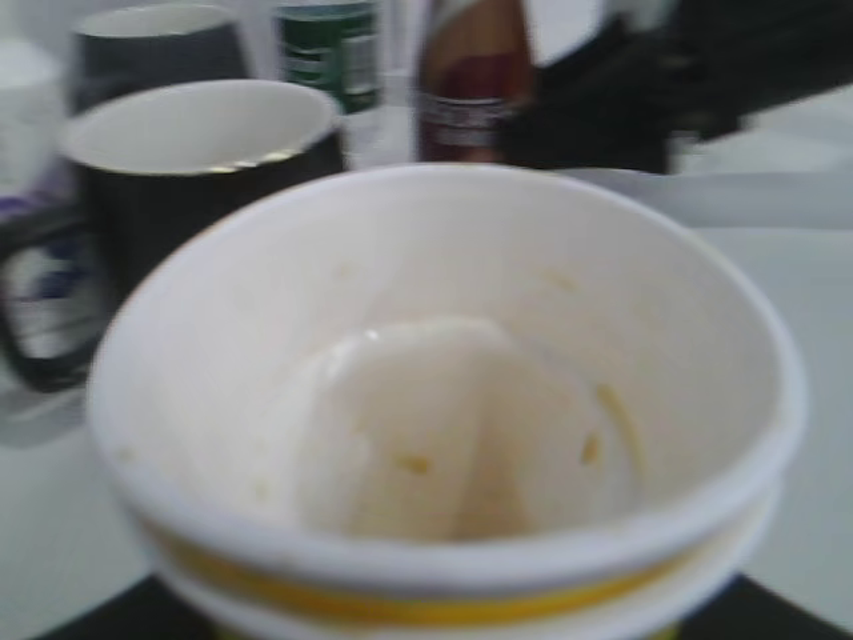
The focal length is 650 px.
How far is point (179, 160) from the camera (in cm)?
22.7
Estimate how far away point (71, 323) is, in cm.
25.5
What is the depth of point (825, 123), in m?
0.430
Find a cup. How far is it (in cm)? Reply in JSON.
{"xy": [169, 159], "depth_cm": 22.5}
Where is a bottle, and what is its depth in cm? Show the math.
Pixel: (327, 39)
Edge pixels: (282, 77), (378, 75)
Apparent span = √((378 − 282)² + (77 − 75)²) = 96 px
Actual span ≈ 5.5 cm
Depth = focal length × actual span ÷ apparent span = 650 × 5.5 ÷ 96 = 37.2 cm
